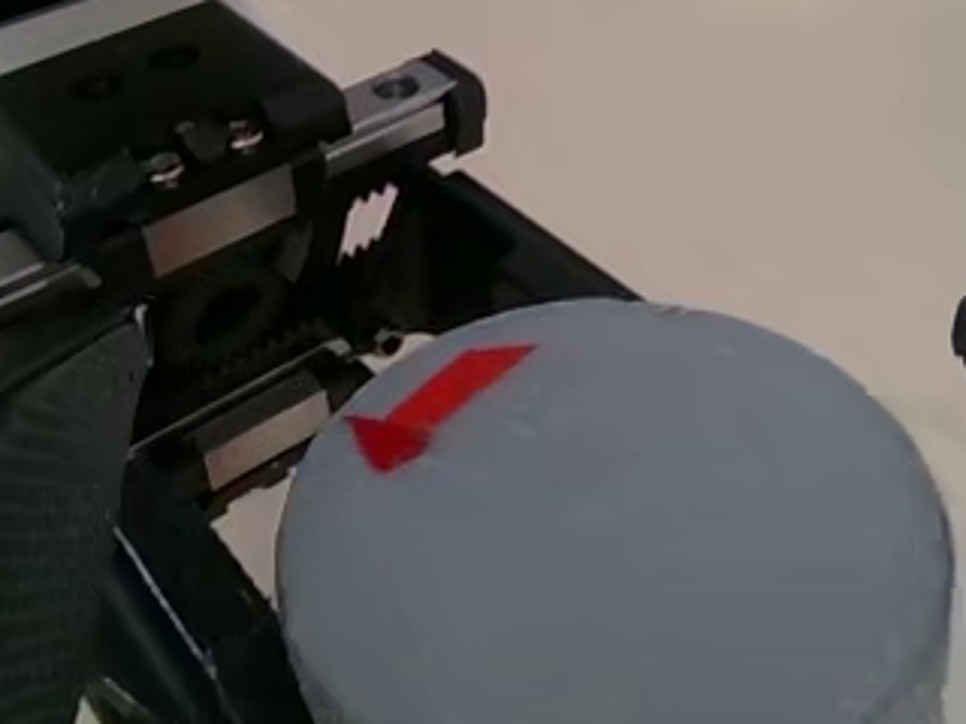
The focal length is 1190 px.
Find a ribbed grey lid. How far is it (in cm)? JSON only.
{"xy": [623, 641], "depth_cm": 7.4}
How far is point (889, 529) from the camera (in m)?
0.08
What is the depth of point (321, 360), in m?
0.17
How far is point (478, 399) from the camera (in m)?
0.09
